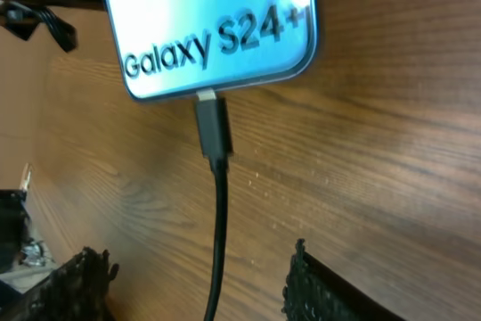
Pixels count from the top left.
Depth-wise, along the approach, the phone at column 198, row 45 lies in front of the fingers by 20 millimeters.
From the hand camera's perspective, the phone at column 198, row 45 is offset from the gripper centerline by 66 millimeters up.
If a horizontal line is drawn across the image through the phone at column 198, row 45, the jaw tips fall below it.
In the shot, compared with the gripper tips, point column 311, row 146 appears higher.
